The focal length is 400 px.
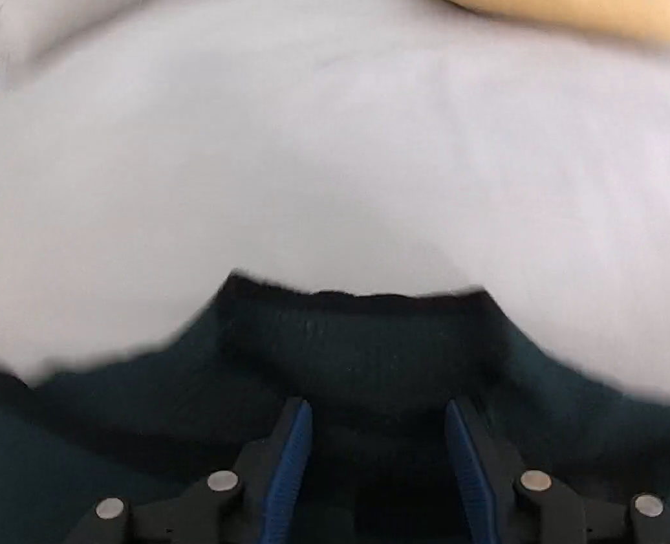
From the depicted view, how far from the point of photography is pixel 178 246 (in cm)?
21.4

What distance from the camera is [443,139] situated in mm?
243

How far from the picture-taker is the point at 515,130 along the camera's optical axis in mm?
245

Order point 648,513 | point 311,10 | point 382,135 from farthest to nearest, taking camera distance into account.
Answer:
point 311,10, point 382,135, point 648,513

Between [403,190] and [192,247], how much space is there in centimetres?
12.1

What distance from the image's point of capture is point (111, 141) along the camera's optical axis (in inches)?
11.73

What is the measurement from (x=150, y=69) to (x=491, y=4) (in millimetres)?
401

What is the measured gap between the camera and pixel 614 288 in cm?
15.8

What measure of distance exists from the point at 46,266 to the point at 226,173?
14.2 centimetres

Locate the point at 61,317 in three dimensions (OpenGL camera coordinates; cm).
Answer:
(-16.3, -2.3, -19.2)

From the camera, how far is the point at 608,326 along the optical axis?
5.78 inches

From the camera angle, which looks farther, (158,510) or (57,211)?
(57,211)

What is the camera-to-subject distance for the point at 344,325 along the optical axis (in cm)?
14.9

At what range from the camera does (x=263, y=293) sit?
162 mm

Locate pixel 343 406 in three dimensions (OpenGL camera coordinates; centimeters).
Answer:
(0.2, -4.6, -13.2)

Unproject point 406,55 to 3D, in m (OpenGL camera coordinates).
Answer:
(0.063, 0.210, -0.337)

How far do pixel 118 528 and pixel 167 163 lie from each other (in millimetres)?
254

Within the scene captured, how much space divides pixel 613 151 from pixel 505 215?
13.0cm

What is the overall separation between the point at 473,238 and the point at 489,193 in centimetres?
3.9

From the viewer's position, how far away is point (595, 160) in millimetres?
221

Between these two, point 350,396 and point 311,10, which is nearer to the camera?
point 350,396

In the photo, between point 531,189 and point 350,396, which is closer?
point 350,396

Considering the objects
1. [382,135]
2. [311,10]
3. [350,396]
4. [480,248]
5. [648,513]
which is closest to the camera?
[648,513]
